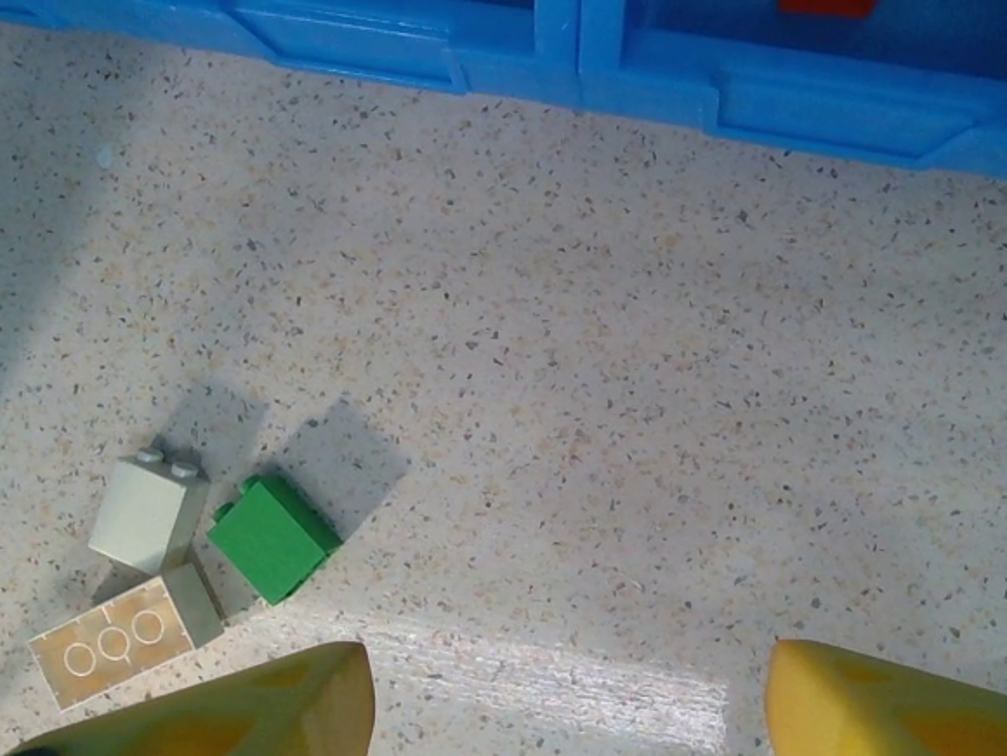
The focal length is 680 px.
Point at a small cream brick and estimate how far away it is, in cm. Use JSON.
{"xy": [148, 510], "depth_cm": 26.1}
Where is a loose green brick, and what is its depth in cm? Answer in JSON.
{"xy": [273, 537], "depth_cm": 25.6}
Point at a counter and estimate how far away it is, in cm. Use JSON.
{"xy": [695, 348], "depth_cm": 25.1}
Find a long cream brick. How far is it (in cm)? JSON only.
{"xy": [108, 640], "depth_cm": 25.8}
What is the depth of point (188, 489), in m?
0.262
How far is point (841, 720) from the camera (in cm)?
7.0
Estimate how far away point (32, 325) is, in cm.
27.9
